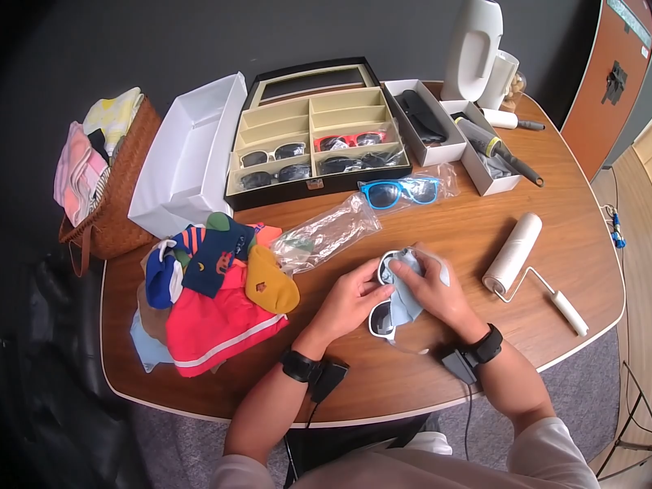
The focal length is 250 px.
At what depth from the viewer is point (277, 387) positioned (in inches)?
11.35

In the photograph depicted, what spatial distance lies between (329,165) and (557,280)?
501 millimetres

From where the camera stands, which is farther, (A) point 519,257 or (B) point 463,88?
(B) point 463,88

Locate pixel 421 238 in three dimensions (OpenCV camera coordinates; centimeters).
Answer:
(15.8, -1.1, 39.9)

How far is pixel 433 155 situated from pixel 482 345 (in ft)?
1.09

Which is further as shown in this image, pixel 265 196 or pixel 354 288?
pixel 265 196

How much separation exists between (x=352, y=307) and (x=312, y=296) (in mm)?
97

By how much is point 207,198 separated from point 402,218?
13.02 inches

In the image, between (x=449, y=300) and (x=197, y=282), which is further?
(x=197, y=282)

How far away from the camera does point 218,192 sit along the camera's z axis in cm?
41.6

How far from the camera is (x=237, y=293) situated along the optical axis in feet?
1.23

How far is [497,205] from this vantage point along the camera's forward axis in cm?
39.6

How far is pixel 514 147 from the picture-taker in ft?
1.47

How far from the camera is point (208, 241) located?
14.04 inches

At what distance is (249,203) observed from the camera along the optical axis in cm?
46.6

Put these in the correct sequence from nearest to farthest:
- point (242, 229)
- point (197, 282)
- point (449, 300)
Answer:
point (449, 300) < point (197, 282) < point (242, 229)

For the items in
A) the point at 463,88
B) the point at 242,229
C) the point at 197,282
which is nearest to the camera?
the point at 197,282

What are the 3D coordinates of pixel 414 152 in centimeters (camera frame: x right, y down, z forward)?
(17.5, -18.6, 46.0)

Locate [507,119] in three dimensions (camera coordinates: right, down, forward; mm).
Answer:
(431, -310, 435)

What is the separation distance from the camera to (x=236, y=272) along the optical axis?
0.36 m

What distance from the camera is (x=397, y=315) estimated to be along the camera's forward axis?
1.155ft

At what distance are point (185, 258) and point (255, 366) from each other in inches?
8.33

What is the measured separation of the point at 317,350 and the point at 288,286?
0.12 metres
